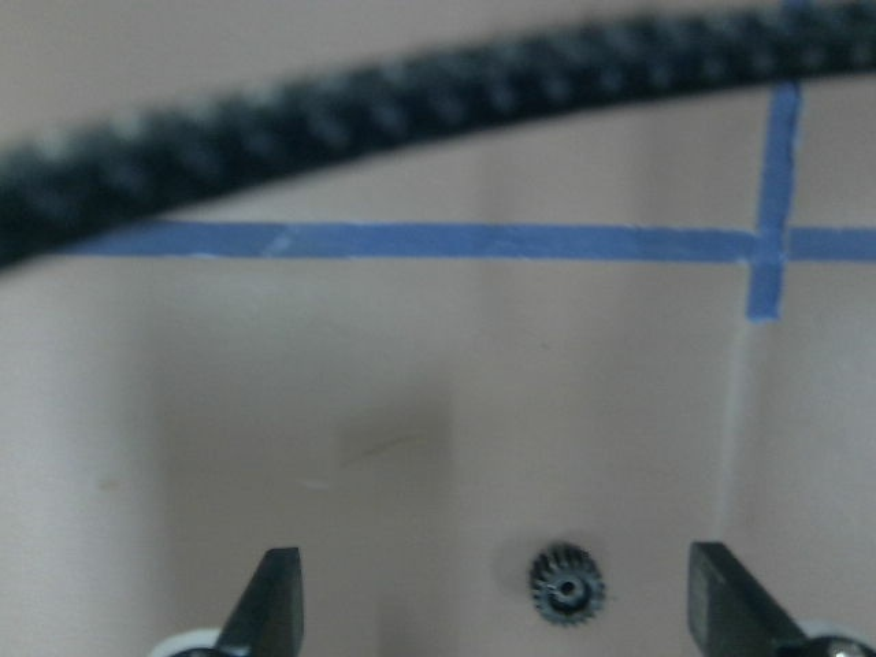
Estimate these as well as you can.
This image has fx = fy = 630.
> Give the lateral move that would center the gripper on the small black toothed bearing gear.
2.6 cm to the right or so.
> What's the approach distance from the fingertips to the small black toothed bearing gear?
3.2 cm or so.
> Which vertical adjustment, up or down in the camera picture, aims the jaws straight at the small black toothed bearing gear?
Move the hand down.
